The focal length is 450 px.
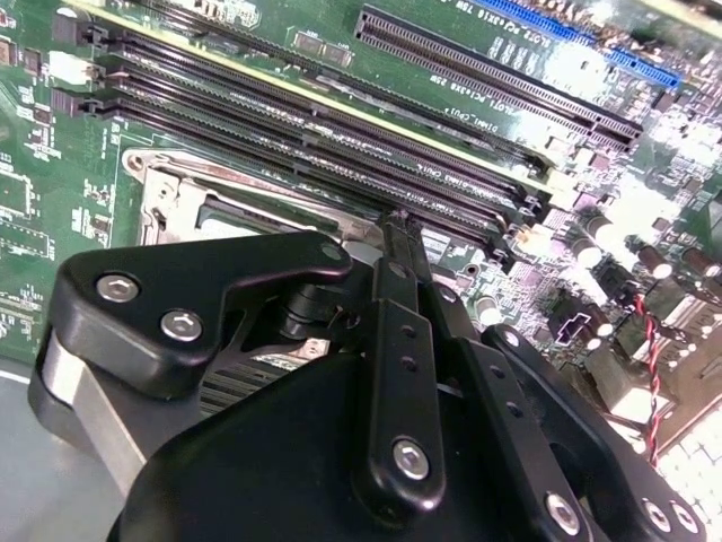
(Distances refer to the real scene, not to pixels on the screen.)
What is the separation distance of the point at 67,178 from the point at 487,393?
0.159 meters

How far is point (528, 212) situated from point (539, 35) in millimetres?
52

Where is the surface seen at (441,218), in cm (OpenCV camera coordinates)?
(2.8, -1.7, 15.5)

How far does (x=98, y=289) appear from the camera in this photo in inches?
2.82

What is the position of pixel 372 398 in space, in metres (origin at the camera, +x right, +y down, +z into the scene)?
(0.002, 0.021, 0.071)

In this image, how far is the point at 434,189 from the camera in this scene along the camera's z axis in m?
0.150

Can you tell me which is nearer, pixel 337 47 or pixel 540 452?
pixel 540 452

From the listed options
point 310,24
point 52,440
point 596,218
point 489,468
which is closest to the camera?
point 489,468

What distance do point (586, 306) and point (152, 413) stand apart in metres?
0.155

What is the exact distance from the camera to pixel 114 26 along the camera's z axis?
0.124m

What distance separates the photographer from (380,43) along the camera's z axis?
4.81 inches

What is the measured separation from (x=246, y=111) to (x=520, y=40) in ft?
0.278

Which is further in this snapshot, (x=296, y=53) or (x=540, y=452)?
(x=296, y=53)

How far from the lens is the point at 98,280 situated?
73mm

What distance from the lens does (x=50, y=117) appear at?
0.148 m

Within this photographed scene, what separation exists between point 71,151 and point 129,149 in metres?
0.022

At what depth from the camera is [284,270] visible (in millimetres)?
100

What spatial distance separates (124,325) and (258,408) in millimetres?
24

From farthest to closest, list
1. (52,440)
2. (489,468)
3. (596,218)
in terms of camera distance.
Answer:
(52,440) > (596,218) > (489,468)

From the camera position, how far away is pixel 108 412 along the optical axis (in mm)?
68

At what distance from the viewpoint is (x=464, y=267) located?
168mm

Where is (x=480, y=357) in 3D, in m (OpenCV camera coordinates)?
(0.025, 0.019, 0.094)

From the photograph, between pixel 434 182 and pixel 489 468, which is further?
pixel 434 182
